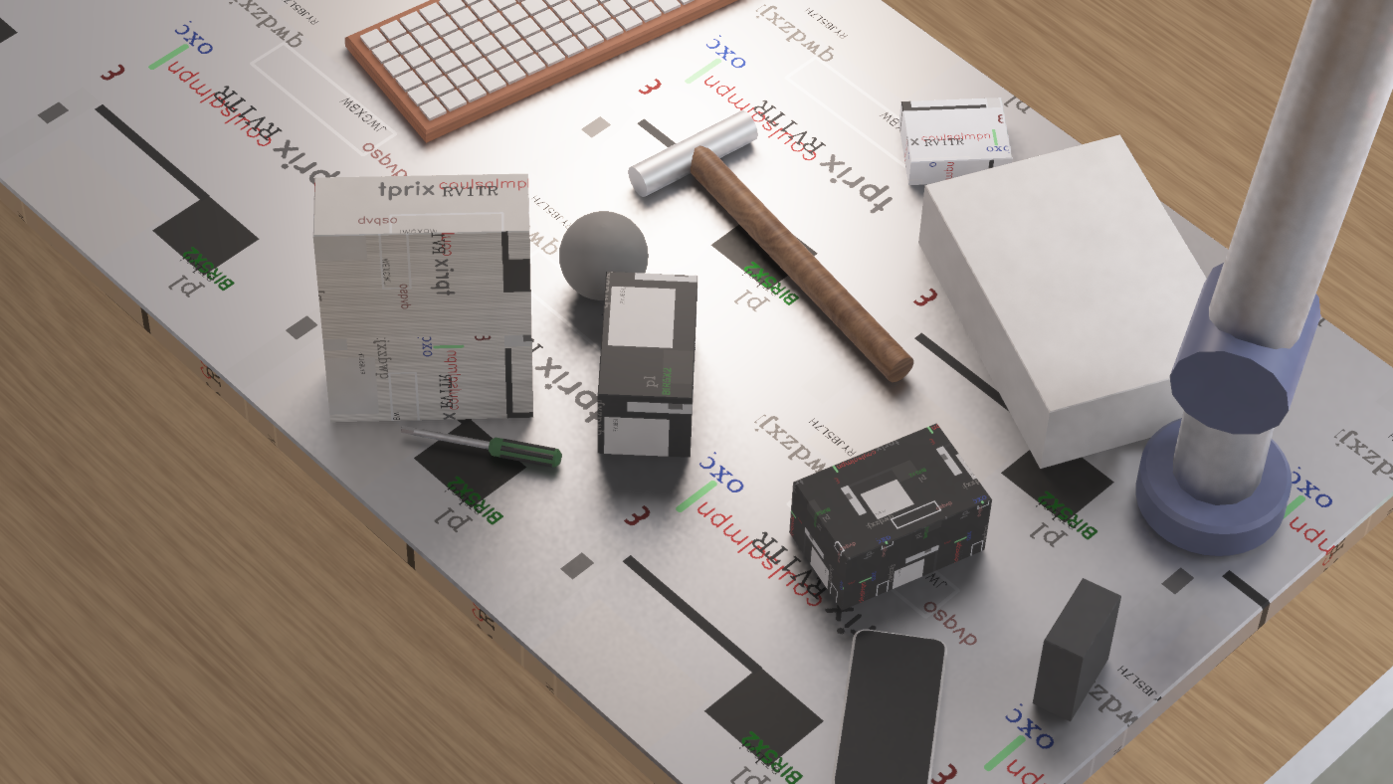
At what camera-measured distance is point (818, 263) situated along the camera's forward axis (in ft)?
8.787

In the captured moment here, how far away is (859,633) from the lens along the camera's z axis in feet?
8.125

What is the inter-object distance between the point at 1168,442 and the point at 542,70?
2.037 feet

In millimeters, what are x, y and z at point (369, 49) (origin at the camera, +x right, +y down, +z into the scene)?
(-269, -282, 2825)

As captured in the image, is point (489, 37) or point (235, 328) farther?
point (489, 37)

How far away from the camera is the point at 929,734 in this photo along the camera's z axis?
242.3cm

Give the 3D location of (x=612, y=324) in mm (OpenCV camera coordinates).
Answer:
(-63, -50, 2571)

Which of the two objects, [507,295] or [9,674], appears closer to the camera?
[507,295]

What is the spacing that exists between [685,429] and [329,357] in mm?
269

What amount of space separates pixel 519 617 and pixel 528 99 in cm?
51.8

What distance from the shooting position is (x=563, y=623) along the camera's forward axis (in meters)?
2.486

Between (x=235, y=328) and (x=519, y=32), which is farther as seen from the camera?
(x=519, y=32)

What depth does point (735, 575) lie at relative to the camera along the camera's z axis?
8.255 ft

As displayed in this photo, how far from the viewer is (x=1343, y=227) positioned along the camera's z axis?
148.09 inches

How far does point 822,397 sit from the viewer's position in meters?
2.624

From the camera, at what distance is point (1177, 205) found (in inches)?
148.66

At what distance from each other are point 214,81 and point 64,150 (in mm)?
139
